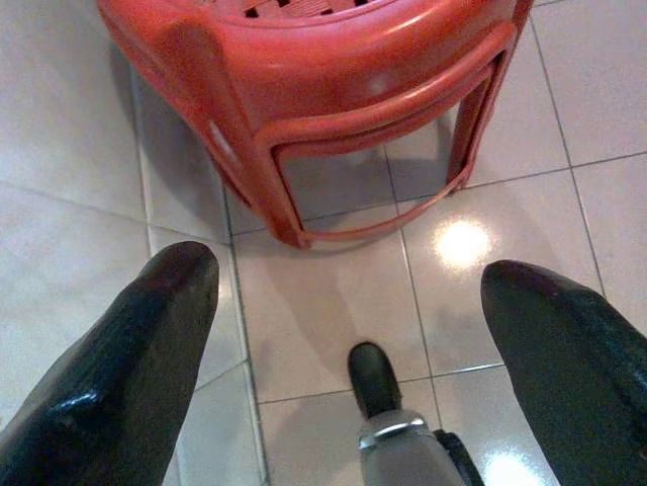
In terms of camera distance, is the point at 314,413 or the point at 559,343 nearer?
the point at 559,343

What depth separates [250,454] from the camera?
1.962ft

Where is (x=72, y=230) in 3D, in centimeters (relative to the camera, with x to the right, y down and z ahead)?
(-19.0, -0.9, 30.7)

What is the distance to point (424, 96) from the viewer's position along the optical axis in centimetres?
27.0

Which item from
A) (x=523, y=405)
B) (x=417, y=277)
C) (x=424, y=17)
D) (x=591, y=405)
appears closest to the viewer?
(x=591, y=405)

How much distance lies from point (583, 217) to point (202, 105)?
0.60 m

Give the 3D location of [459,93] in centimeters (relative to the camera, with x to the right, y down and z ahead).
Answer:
(9.8, -11.0, 30.5)

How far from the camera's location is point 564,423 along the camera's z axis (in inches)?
2.85

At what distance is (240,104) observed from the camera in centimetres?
26.2

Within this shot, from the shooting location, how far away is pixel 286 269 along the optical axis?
67.8cm

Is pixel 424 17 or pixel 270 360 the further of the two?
pixel 270 360

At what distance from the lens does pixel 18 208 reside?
0.868 feet

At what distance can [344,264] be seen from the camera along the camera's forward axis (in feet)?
2.19

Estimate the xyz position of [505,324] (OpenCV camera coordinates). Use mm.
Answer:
(41, 19, 94)

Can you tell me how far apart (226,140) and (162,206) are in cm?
19.2

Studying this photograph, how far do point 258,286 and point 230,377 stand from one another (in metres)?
0.15

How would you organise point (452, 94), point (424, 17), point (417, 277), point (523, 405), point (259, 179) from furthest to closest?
point (417, 277), point (259, 179), point (452, 94), point (424, 17), point (523, 405)

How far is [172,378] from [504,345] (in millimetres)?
72

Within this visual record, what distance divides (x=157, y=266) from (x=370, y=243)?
59.0cm

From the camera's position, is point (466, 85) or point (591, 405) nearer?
point (591, 405)

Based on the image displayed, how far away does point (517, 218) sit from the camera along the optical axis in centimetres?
64.6

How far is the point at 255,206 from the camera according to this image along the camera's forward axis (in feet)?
1.54

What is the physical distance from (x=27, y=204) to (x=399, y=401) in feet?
1.82
